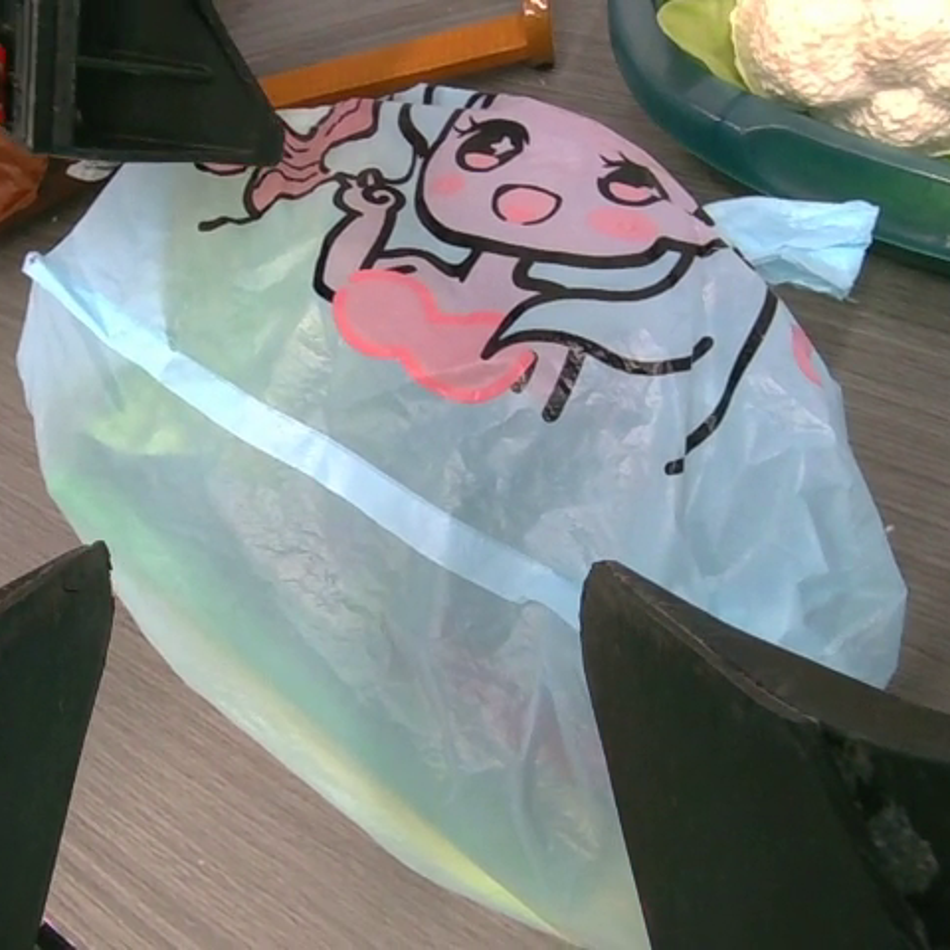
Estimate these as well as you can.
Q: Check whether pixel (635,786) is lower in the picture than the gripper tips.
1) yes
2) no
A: 1
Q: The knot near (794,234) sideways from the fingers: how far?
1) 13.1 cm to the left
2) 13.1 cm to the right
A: 2
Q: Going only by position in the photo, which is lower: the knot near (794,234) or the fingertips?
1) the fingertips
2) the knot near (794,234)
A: 1
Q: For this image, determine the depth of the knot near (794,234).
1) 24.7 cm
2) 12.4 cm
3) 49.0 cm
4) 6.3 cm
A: 1
